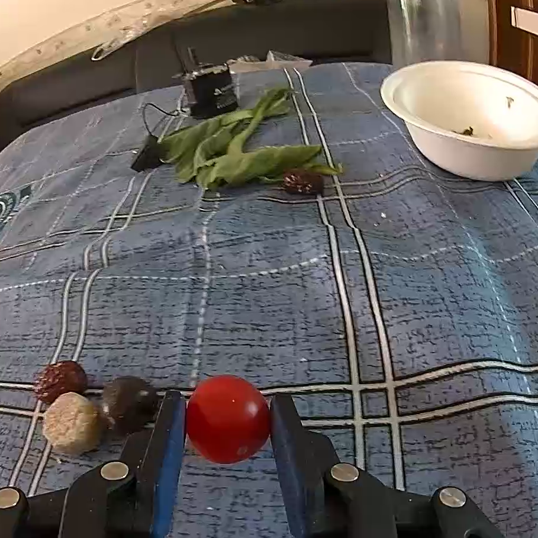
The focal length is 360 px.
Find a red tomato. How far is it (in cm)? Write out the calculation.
Position in the image: (228, 416)
Edges: (228, 375), (228, 463)
Size in the image = 463 - 375 = 88 px
Actual size ~ 3.0 cm
Depth = focal length * actual size / size in the image = 360 * 3.0 / 88 = 12.3 cm
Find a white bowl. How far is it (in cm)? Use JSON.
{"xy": [441, 98], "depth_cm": 23.3}
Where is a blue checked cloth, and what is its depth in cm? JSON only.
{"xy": [428, 322], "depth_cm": 14.1}
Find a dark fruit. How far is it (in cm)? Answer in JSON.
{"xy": [129, 400], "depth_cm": 14.4}
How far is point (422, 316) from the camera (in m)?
0.144
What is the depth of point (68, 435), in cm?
13.8
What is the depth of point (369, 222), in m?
0.200
